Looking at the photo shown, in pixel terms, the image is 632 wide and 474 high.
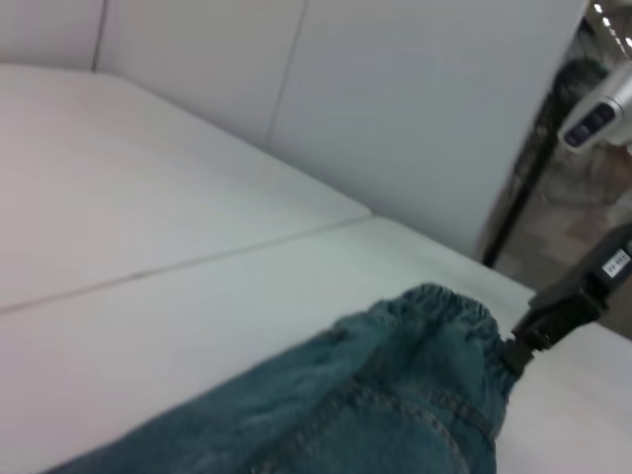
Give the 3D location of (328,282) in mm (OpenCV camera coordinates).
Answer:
(19, 43, 606)

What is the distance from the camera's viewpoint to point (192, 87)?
1.068m

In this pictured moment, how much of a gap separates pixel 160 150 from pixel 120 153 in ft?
0.239

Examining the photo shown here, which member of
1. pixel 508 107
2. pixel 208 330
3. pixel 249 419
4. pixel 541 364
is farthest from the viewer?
pixel 508 107

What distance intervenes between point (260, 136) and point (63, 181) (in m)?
0.446

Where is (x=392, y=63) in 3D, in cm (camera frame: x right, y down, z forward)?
(12.1, -25.8, 88.3)

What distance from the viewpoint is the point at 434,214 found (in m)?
0.896

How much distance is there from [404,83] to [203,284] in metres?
0.504

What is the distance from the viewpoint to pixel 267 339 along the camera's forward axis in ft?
1.553

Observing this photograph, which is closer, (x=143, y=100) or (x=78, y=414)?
(x=78, y=414)

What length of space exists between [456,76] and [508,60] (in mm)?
70

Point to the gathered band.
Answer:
(449,311)

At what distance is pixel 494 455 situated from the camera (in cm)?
38.2

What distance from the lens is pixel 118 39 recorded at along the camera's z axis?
1.122 m

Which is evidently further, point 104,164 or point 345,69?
point 345,69

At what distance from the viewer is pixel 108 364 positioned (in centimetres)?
38.7

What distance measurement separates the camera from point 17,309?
1.337ft

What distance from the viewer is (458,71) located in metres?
0.840
